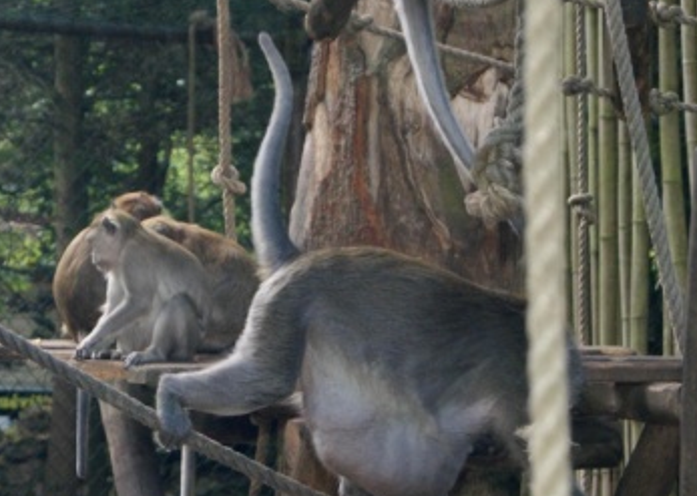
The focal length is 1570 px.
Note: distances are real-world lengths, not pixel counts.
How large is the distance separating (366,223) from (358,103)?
0.37m

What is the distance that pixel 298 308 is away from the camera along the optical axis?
11.3 feet

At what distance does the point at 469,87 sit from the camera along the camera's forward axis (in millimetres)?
4706

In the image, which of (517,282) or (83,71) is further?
(83,71)

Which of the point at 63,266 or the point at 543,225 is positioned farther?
the point at 63,266

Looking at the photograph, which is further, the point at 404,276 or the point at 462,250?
the point at 462,250

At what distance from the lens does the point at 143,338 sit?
5.61 meters

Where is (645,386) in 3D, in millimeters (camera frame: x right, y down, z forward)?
(670, 312, 3524)

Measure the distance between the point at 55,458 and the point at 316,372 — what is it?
3757mm

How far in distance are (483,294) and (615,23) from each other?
28.2 inches

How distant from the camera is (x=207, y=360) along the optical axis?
5.08 m

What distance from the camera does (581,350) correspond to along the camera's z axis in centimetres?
374

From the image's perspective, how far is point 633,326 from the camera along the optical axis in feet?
15.9

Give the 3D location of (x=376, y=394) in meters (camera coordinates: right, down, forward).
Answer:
(0.06, 0.33, 3.49)

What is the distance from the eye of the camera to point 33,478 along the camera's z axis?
25.9 feet

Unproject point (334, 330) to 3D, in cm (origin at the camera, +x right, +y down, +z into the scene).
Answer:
(-3, 18, 346)

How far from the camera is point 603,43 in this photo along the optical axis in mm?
4868

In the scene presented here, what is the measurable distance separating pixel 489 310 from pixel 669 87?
2528 millimetres

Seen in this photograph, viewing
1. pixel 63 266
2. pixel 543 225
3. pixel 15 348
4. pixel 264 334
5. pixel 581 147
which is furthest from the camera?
pixel 63 266

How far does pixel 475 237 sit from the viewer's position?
182 inches

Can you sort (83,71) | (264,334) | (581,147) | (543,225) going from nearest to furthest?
(543,225) → (264,334) → (581,147) → (83,71)

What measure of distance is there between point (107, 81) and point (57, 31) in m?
0.71

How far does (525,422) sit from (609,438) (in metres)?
0.61
